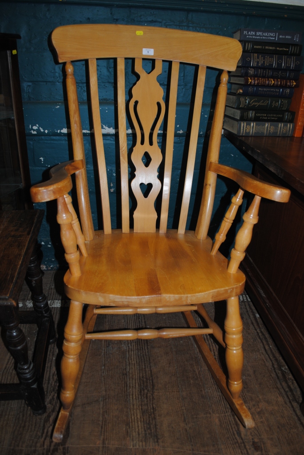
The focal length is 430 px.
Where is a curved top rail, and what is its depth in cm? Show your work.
Position in the image: (147, 40)
Edge pixels: (51, 37), (241, 51)
Span in pixels = sqrt((241 - 51)^2 + (51 - 37)^2) = 191 px
Real span ≈ 53.9 cm
Depth = focal length * real span / span in pixels = 430 * 53.9 / 191 = 121.3 cm
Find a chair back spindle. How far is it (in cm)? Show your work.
Position in the image: (79, 153)
Edge pixels: (68, 61), (88, 239)
Span in pixels = sqrt((88 - 68)^2 + (239 - 61)^2) = 179 px
Real span ≈ 51.1 cm
Depth = focal length * real span / span in pixels = 430 * 51.1 / 179 = 122.8 cm
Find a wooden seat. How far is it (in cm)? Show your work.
Position in the image: (148, 244)
Edge pixels: (142, 27), (247, 425)
Span in pixels = sqrt((247 - 142)^2 + (425 - 27)^2) = 412 px
Real span ≈ 116.9 cm
Depth = focal length * real span / span in pixels = 430 * 116.9 / 412 = 122.0 cm
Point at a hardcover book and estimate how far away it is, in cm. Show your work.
Position in the image: (258, 128)
Edge pixels: (224, 126), (293, 129)
Span in pixels = sqrt((293 - 224)^2 + (129 - 126)^2) = 69 px
Real span ≈ 23.5 cm
Depth = focal length * real span / span in pixels = 430 * 23.5 / 69 = 146.4 cm
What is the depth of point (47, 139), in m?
1.586
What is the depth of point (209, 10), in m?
1.450
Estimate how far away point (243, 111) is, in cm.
145.2
